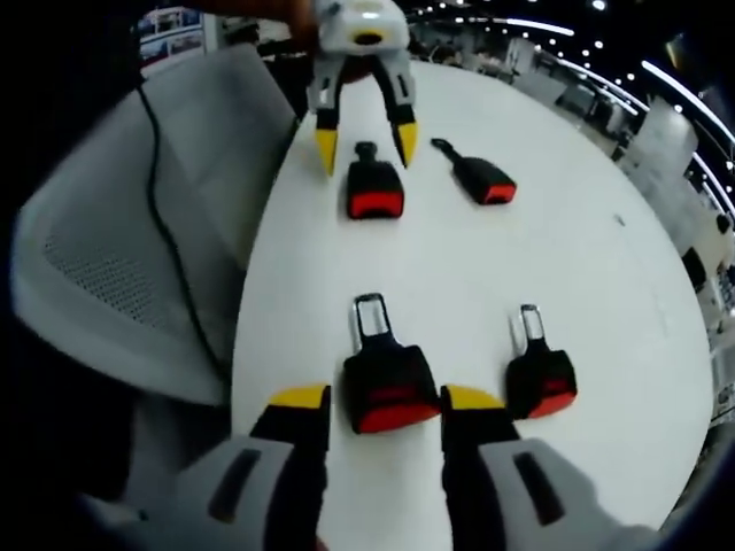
am i right that pixel (246, 361) is further from camera than pixel (433, 106)
(A) Yes
(B) No
(B)
Relative to pixel (246, 400), how far back does pixel (397, 299) sit?
(A) 11.1 cm
(B) 2.9 cm
(C) 7.1 cm
(D) 4.5 cm
(D)
Check if pixel (269, 163) is closer to camera than pixel (357, 131).
(A) Yes
(B) No
(A)
What distance separates pixel (513, 348) from the camera?
(A) 7.0 cm
(B) 33.0 cm
(C) 71.7 cm
(D) 15.2 cm
(D)
